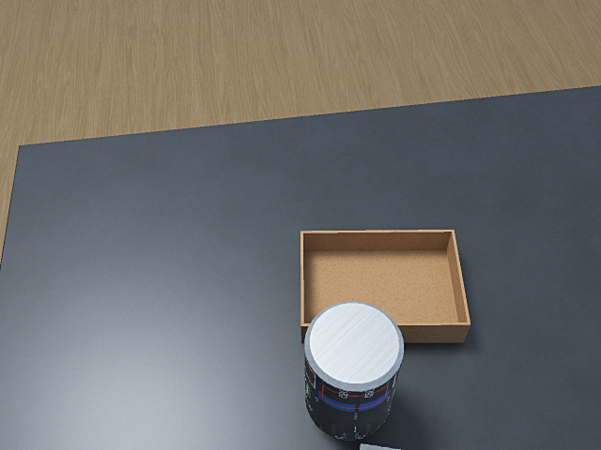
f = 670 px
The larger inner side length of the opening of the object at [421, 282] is 14.4 centimetres.
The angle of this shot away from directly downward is 37°.
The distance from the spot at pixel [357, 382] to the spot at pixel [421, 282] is 19.9 centimetres.
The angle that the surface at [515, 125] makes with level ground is 0°.
